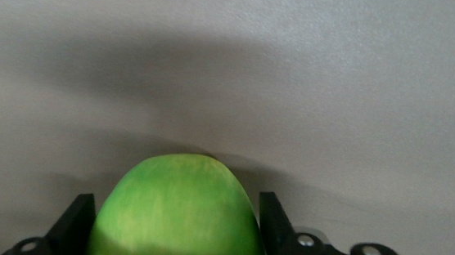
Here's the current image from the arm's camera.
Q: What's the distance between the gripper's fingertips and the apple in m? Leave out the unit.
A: 0.051
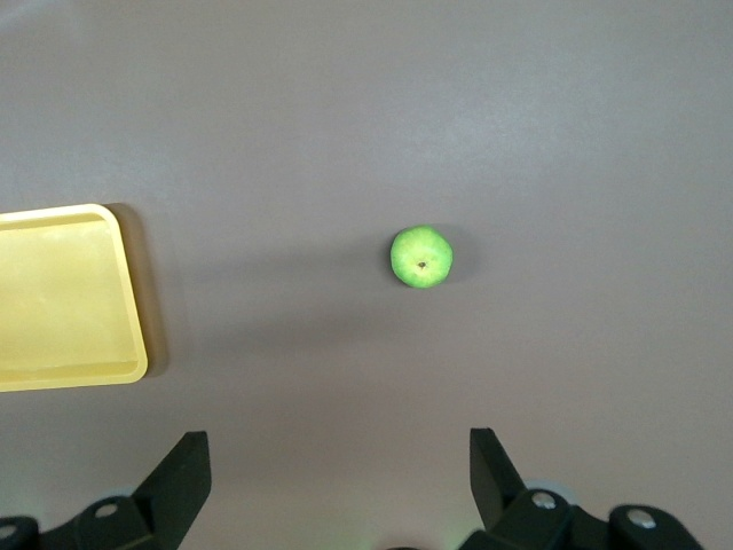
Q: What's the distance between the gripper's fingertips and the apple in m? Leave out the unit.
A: 0.385
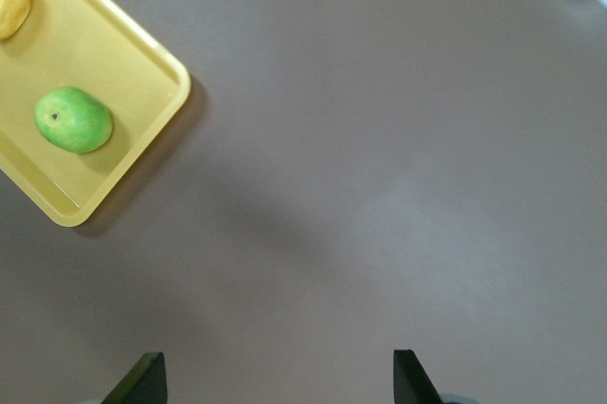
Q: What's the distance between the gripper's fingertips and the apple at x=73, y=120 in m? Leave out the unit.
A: 0.429
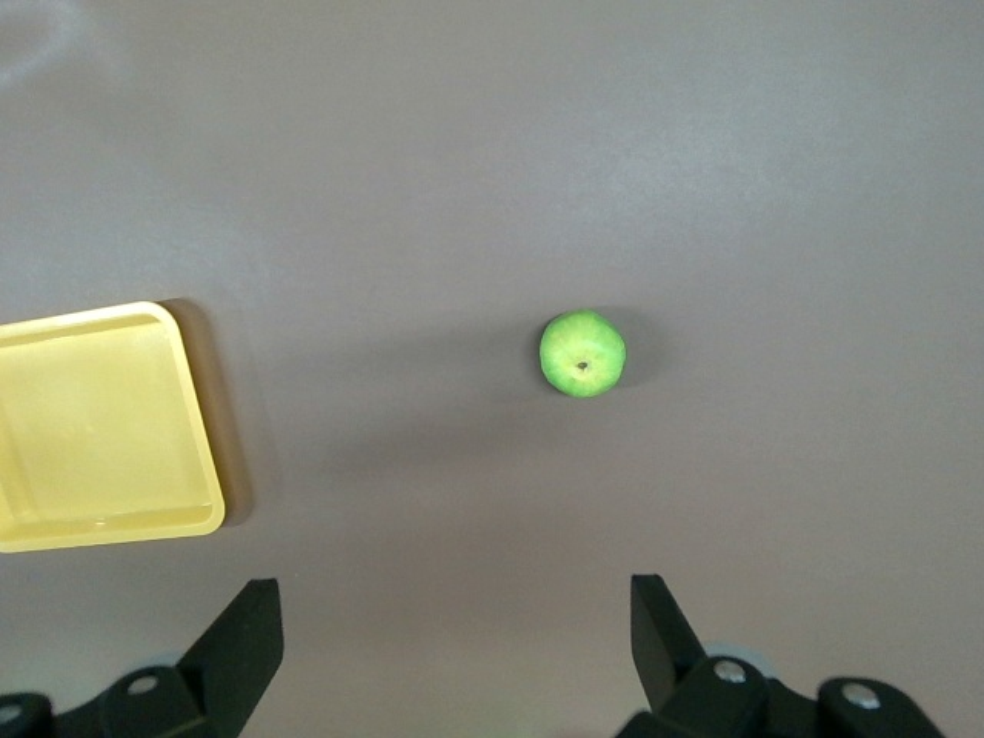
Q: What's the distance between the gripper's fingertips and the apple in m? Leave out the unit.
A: 0.370
